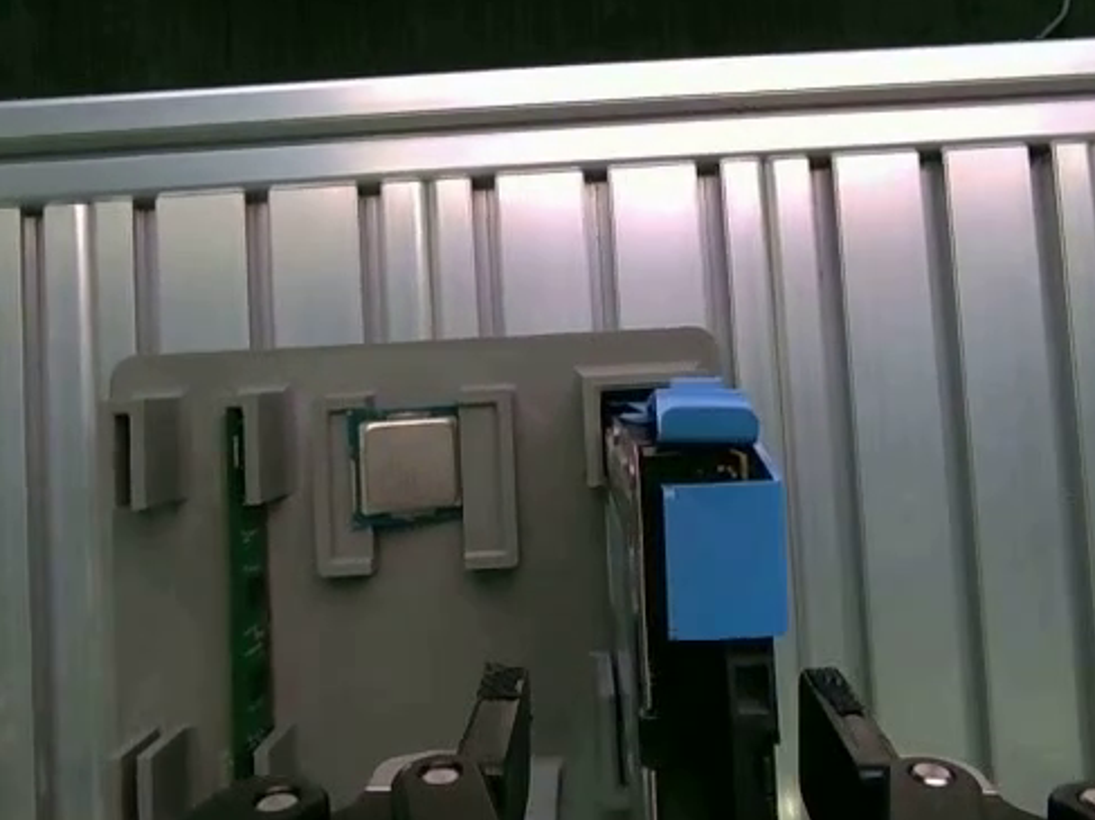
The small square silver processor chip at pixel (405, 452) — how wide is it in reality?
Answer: 3.1 cm
